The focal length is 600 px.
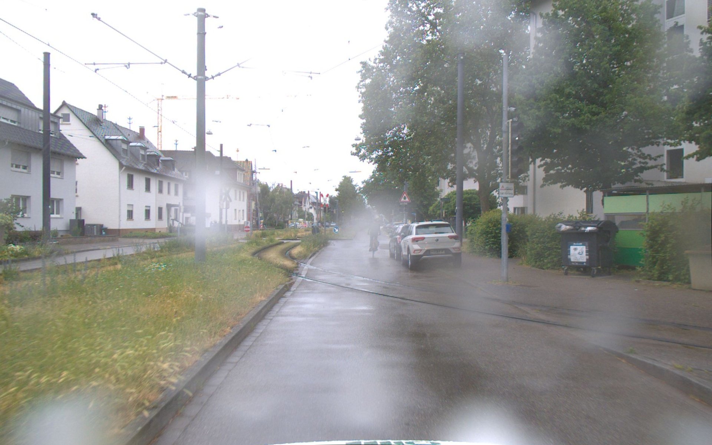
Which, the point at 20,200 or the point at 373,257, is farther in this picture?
the point at 20,200

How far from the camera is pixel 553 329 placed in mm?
8450

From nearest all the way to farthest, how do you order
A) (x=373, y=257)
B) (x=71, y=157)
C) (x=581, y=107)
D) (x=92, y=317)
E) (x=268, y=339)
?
(x=92, y=317), (x=268, y=339), (x=581, y=107), (x=373, y=257), (x=71, y=157)

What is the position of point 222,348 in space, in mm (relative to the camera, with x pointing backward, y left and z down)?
(-6657, 1553, 1367)

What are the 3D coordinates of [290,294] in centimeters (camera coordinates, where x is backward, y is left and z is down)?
(-1249, 148, 151)

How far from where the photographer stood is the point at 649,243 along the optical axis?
568 inches

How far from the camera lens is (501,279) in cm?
1499

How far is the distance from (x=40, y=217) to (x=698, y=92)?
39823 mm

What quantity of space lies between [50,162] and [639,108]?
127 ft

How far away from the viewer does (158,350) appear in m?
5.32

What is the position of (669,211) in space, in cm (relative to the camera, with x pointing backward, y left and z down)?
(-1422, -731, -18)

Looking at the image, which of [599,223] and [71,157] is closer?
[599,223]

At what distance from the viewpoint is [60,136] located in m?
45.2

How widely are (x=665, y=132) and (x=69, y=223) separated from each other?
133ft

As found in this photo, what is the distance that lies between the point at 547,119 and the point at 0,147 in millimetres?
32502

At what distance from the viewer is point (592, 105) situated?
19271 mm

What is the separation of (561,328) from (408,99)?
33.6 m

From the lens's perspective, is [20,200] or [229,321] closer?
[229,321]

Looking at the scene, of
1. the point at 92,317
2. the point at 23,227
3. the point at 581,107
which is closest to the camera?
the point at 92,317

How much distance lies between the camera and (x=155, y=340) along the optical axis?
5607mm

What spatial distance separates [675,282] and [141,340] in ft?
40.0

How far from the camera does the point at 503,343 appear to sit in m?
7.57

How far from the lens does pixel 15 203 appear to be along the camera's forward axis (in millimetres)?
37997
